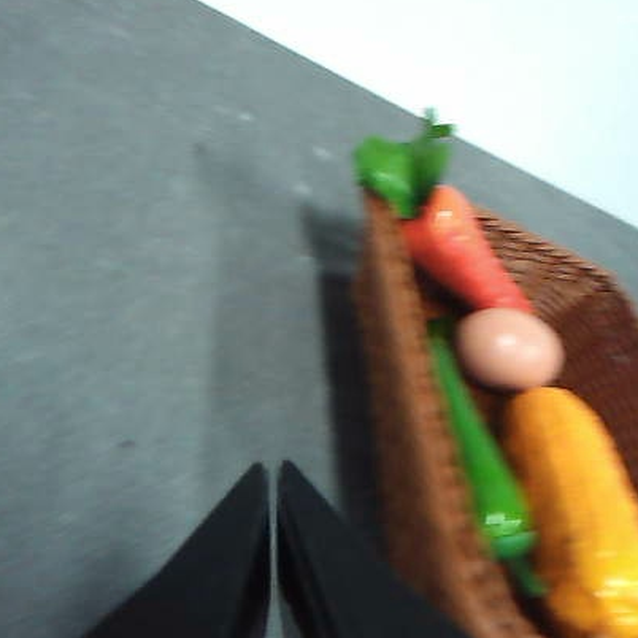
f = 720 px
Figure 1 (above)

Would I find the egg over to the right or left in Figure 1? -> right
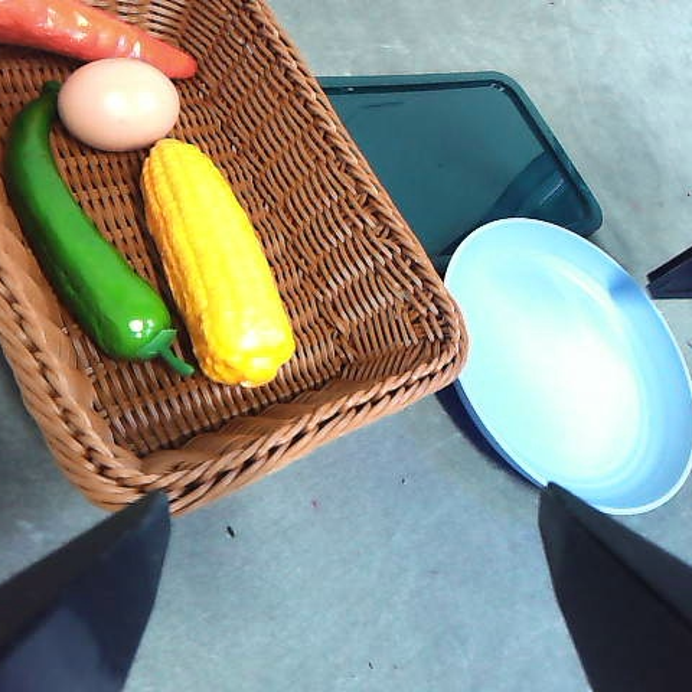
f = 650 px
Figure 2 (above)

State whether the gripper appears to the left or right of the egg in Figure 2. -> right
